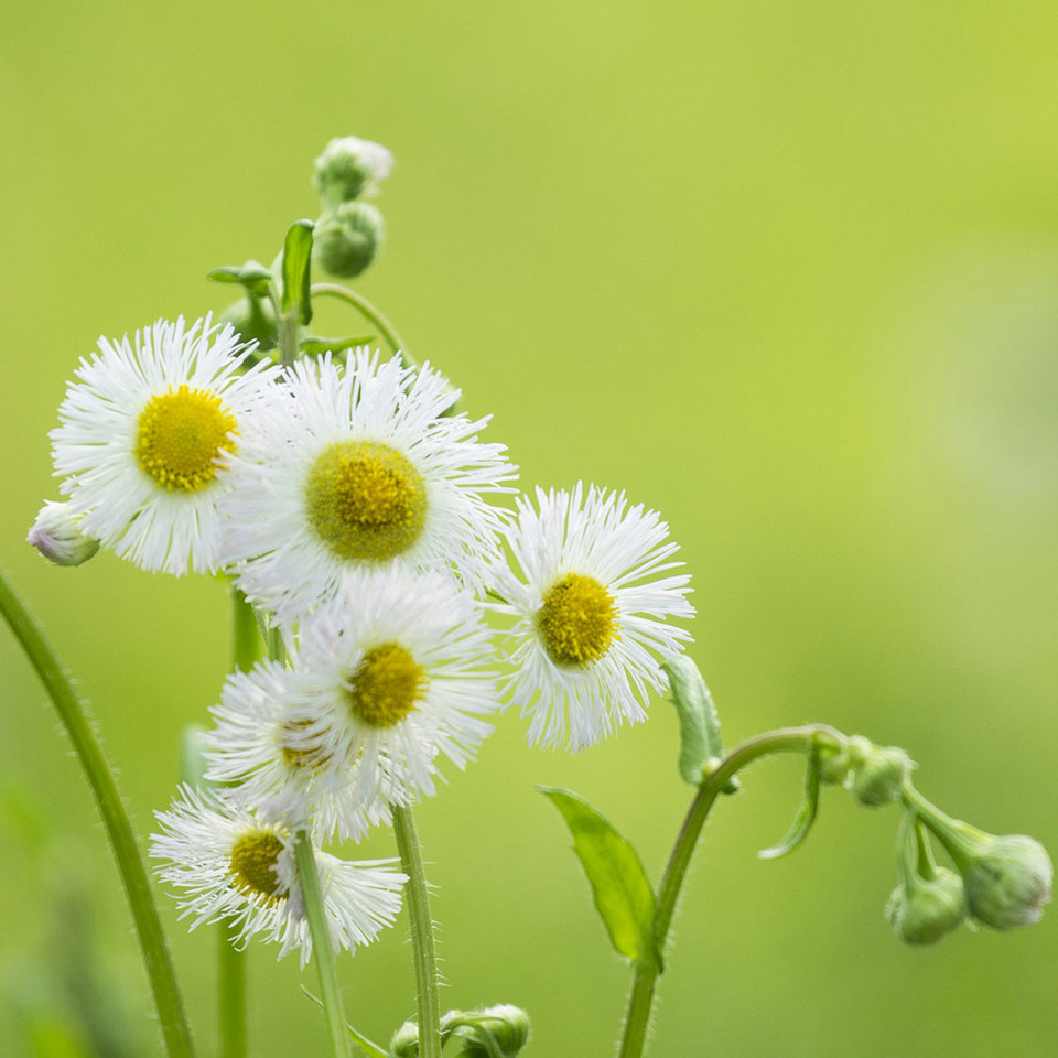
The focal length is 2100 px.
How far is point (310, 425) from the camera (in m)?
0.159
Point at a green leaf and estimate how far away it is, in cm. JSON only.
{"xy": [612, 876], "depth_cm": 17.2}
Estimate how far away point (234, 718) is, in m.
0.150
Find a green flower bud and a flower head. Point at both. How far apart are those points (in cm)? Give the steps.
Green flower bud: pixel (922, 889), depth ~ 16.6 cm
Flower head: pixel (359, 484), depth ~ 16.2 cm
Gap in the image plane ~ 5.5 cm
Depth gap = 16.6 - 16.2 = 0.4 cm
Total distance = sqrt(gap in the image plane**2 + depth gap**2) = sqrt(5.5**2 + 0.4**2) = 5.5 cm
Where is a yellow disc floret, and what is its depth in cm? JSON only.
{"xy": [365, 500], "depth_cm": 16.2}
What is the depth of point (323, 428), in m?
0.160
